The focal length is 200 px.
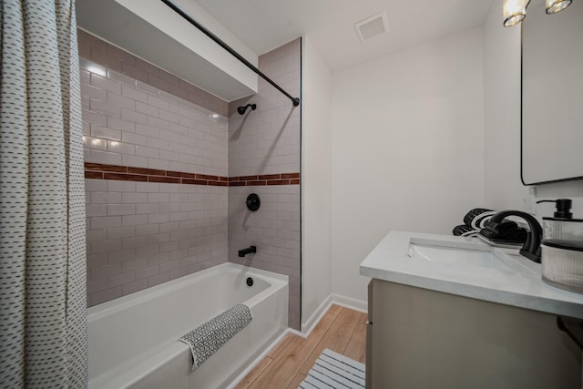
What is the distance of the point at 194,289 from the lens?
171cm

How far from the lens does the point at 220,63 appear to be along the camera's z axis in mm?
1552

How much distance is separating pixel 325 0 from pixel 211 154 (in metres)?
1.49

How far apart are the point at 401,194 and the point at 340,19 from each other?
4.89ft

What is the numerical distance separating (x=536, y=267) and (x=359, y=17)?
5.90 feet

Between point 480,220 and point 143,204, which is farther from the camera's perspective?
point 143,204

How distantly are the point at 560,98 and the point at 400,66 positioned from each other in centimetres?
134

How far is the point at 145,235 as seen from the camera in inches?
58.2

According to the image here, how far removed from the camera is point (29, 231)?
589 millimetres

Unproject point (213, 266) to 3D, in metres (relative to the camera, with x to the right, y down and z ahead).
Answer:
(-0.76, 0.70, 1.96)

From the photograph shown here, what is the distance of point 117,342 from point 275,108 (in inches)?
79.0

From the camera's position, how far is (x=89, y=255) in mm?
1230

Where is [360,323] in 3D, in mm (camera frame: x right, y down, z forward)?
(610, 1148, 1777)

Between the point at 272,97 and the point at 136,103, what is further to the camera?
the point at 272,97

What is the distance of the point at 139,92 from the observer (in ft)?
4.77

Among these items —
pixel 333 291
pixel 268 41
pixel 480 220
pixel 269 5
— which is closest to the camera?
pixel 480 220

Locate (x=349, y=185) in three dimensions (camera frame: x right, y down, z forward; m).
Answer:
(0.59, -0.09, 2.04)

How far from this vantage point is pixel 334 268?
2.11m

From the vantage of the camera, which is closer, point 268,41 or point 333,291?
point 268,41

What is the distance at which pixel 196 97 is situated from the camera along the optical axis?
182 centimetres

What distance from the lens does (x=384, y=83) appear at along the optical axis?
188 centimetres

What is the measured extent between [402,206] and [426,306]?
4.42 feet

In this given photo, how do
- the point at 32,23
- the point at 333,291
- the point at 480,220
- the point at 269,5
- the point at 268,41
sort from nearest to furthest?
the point at 32,23 → the point at 480,220 → the point at 269,5 → the point at 268,41 → the point at 333,291
